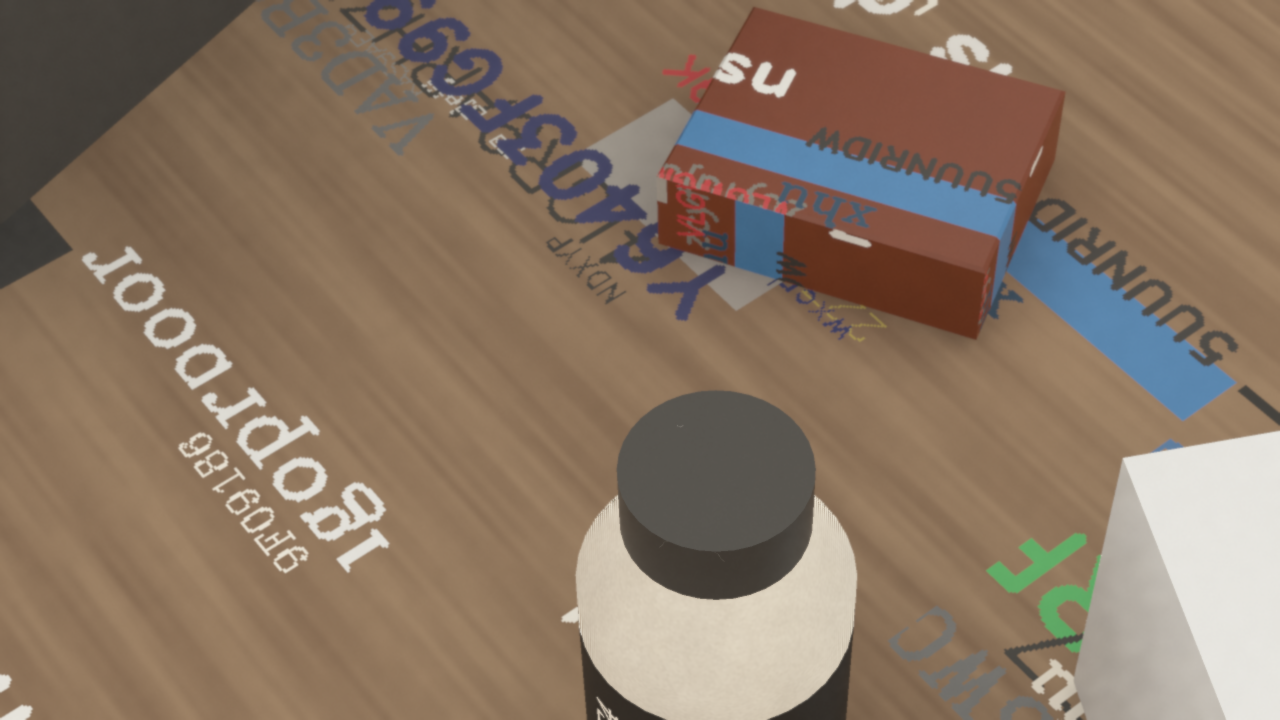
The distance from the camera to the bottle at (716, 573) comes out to 35.7 centimeters.
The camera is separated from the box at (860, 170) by 49.6 centimeters.
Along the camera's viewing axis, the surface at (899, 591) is 45.9 centimeters out.
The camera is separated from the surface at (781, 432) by 36.6 centimeters.
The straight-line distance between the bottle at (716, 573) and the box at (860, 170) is 16.0 centimeters.
